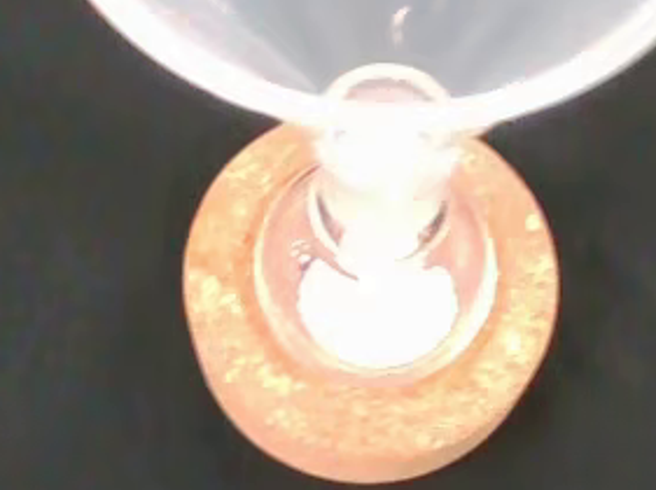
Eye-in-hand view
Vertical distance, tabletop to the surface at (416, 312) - 3 cm
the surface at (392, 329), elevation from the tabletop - 3 cm
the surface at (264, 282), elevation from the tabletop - 3 cm
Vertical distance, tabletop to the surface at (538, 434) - 0 cm
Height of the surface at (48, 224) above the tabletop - 0 cm
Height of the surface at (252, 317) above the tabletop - 3 cm
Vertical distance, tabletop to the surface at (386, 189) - 9 cm
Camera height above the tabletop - 31 cm
